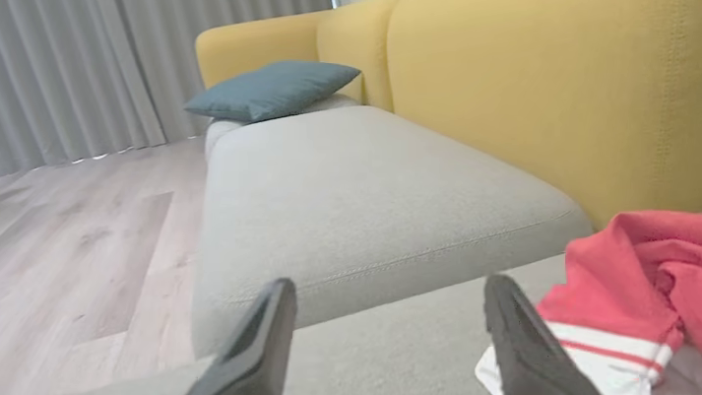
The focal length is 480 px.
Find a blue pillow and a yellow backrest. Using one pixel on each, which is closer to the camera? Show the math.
Blue pillow: pixel (266, 94), depth ~ 155.9 cm
Yellow backrest: pixel (616, 59), depth ~ 61.5 cm
Compare the depths: 61.5 < 155.9
Closer to the camera: yellow backrest
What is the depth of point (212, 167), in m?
1.159
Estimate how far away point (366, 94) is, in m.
1.801
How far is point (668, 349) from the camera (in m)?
0.229
